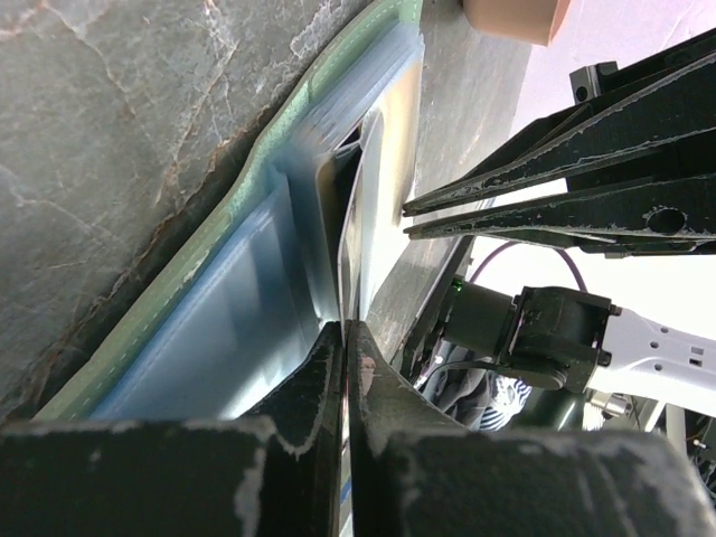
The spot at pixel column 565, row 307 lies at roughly 0.422m from the camera.
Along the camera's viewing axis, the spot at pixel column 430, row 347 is 0.434m out.
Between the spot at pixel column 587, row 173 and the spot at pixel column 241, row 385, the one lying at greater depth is the spot at pixel column 587, row 173.
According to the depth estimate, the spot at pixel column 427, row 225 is 0.174m from the camera.
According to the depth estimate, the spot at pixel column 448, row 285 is 0.466m from the camera.
